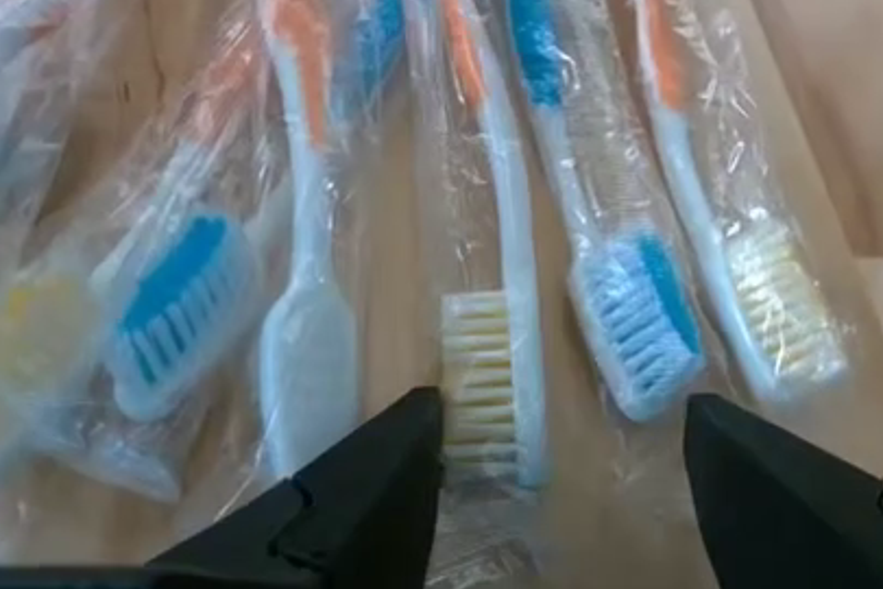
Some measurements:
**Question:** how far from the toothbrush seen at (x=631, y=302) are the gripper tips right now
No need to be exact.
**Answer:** Distance is 3 centimetres.

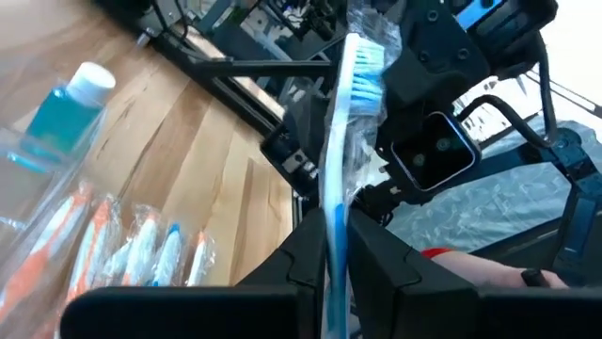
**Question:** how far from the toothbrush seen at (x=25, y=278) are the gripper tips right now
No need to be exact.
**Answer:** Distance is 20 centimetres.

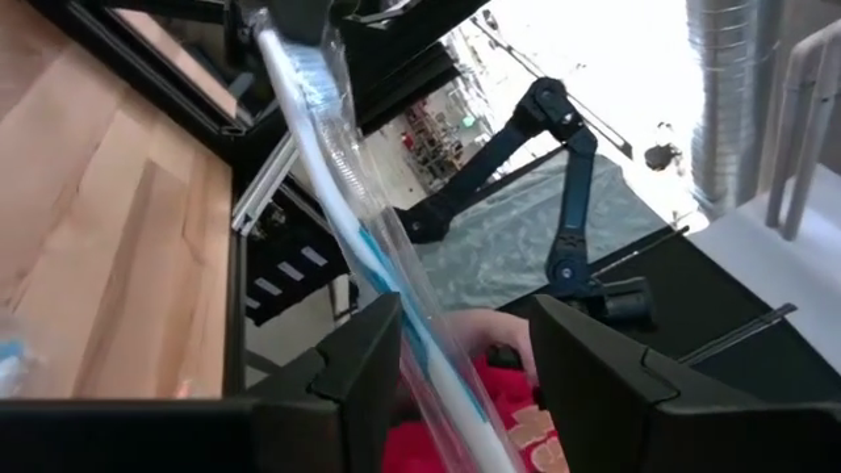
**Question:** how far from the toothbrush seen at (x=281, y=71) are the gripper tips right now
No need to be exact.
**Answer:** Distance is 9 centimetres.

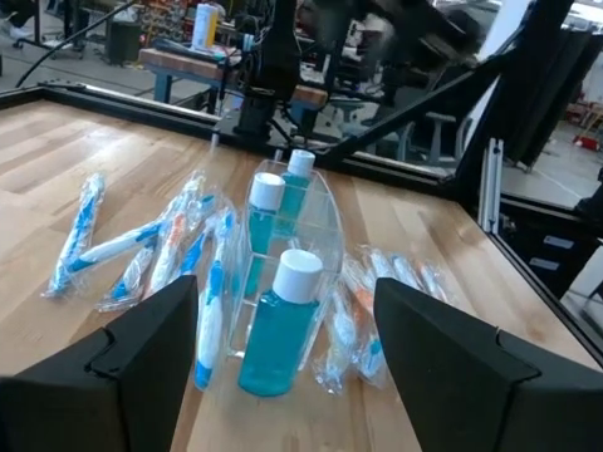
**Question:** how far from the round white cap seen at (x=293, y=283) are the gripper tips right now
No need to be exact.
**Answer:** Distance is 11 centimetres.

